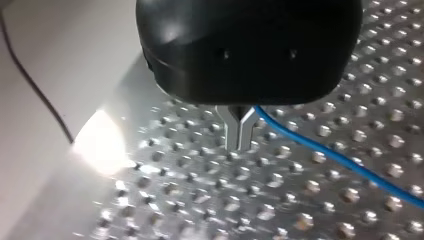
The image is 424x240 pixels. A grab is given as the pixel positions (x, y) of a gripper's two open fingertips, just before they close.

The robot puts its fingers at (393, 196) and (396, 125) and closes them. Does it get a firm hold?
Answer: No

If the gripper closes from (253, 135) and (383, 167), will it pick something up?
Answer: Yes

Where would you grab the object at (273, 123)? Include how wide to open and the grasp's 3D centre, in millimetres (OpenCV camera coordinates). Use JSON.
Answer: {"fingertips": [[258, 122], [382, 184]], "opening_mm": 82, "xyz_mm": [59, 12, 184]}

